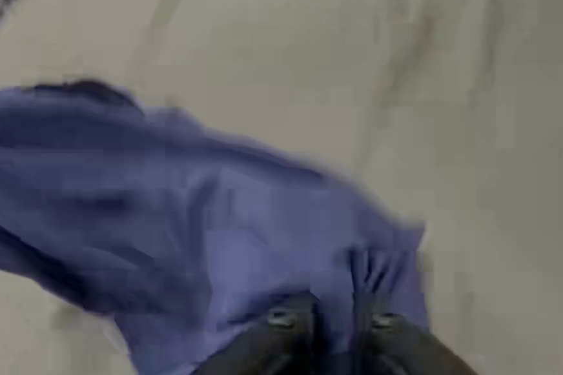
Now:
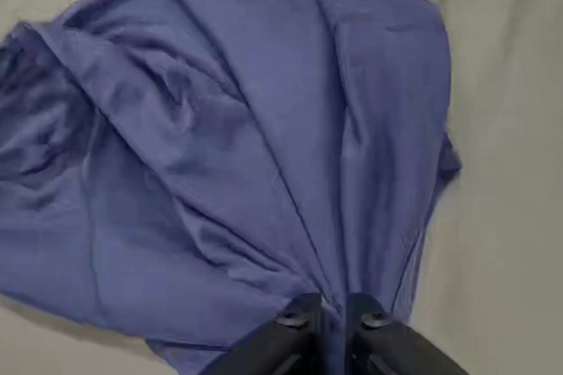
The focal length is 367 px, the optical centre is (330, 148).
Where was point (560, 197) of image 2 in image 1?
[561, 190]
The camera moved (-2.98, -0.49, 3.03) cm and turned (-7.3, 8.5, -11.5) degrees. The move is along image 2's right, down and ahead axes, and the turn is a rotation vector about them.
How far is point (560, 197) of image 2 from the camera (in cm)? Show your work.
In image 1: (561, 190)
Lens distortion: too large to triangulate
Depth by eye ≈ 19.1 cm
